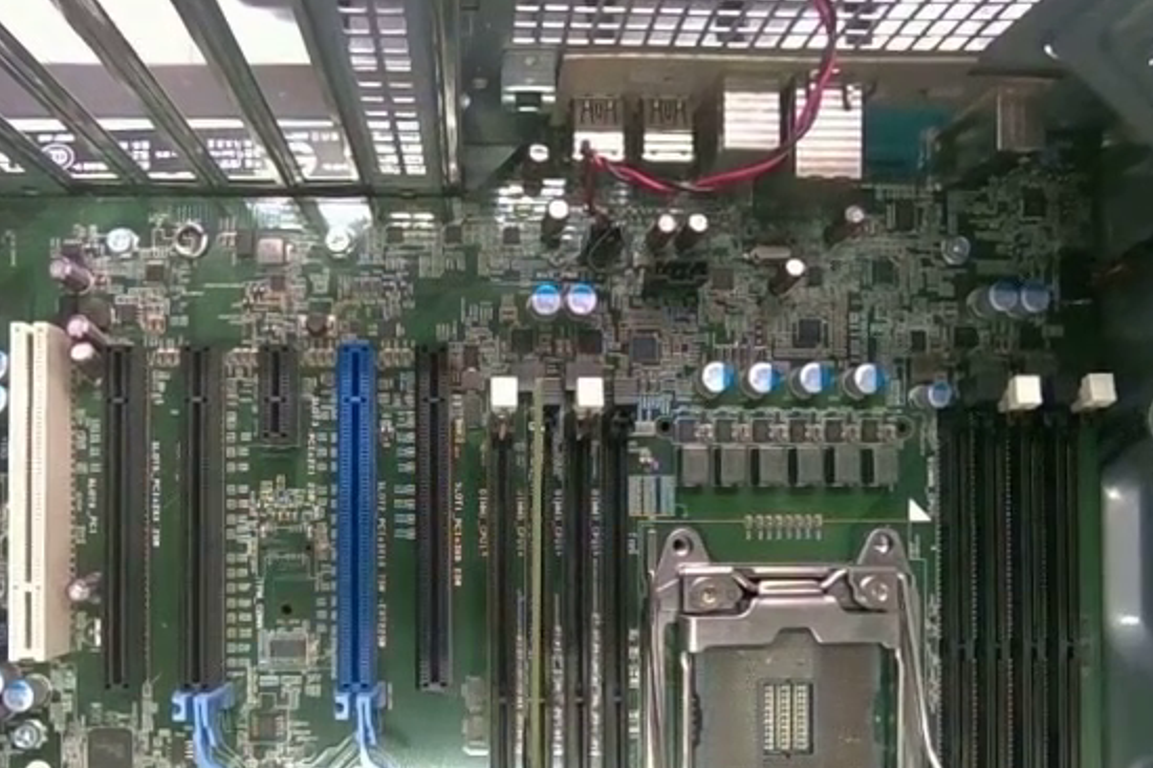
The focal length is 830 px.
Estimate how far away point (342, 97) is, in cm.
17.4
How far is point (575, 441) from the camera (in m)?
0.224
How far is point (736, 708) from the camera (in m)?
0.224
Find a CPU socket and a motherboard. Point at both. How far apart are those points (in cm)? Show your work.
CPU socket: at (791, 758), depth ≈ 22.5 cm
Motherboard: at (353, 523), depth ≈ 22.0 cm
Difference in the image plane ≈ 13.5 cm
Depth difference = 22.5 - 22.0 = 0.5 cm
Distance = sqrt(difference in the image plane^2 + depth difference^2) = sqrt(13.5^2 + 0.5^2) = 13.5 cm
